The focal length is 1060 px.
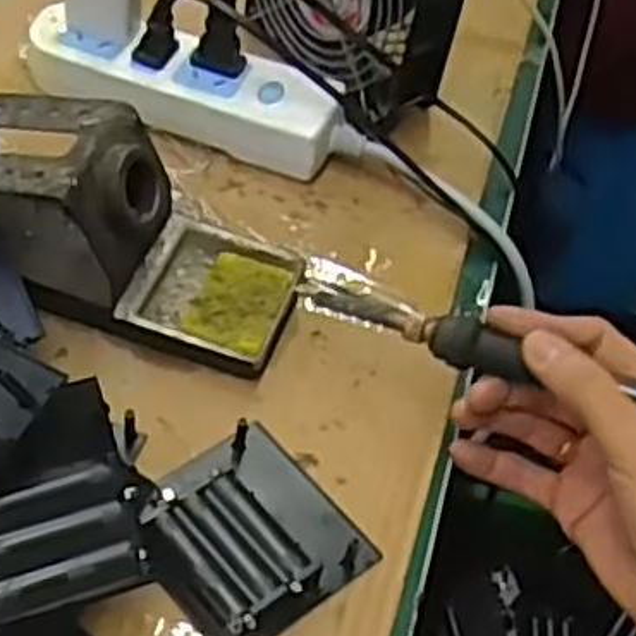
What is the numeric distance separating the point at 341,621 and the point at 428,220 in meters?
0.230

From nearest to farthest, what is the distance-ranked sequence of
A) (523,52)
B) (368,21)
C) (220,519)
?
1. (220,519)
2. (368,21)
3. (523,52)

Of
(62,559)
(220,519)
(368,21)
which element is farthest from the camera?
(368,21)

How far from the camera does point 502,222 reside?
0.571 meters

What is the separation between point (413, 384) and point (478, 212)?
0.369ft

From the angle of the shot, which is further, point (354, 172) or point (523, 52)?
point (523, 52)

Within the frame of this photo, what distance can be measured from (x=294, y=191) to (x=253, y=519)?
8.02 inches

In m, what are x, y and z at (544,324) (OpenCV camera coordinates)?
(0.093, 0.003, 0.443)

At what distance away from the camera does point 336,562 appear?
1.344 feet

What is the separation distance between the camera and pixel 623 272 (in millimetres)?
1159

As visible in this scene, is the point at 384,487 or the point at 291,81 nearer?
the point at 384,487

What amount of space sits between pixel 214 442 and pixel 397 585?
0.097m

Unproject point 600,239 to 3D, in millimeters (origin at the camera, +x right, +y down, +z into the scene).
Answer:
(299, -81, 1148)

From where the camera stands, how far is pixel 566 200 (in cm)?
114.1

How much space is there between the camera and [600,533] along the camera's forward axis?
44.9 cm

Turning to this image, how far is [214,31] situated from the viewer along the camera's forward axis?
552 mm

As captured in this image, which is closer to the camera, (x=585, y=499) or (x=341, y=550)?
(x=341, y=550)

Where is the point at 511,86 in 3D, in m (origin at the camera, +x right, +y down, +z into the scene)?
(0.111, -0.133, 0.632)

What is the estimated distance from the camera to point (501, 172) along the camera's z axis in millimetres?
578

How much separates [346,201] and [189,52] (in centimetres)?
11.3

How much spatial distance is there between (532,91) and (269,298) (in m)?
0.243

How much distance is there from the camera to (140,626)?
387 mm

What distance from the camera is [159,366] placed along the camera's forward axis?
18.39 inches
